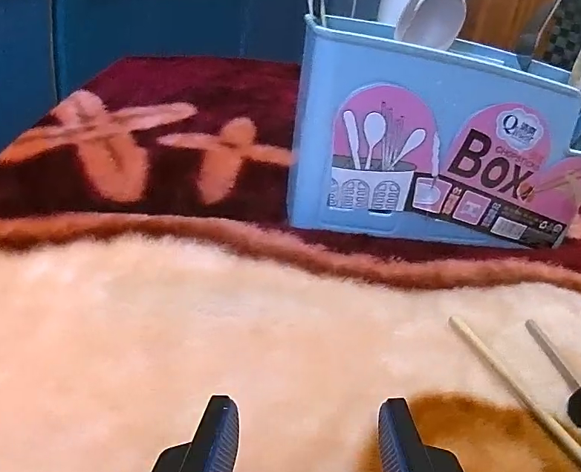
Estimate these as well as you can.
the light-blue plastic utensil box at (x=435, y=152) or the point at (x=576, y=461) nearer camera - The point at (x=576, y=461)
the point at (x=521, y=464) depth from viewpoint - 5.6 inches
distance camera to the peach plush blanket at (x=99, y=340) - 6.7 inches
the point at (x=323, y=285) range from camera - 8.2 inches
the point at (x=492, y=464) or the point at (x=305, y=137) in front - The point at (x=492, y=464)
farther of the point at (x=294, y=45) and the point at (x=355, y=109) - The point at (x=294, y=45)
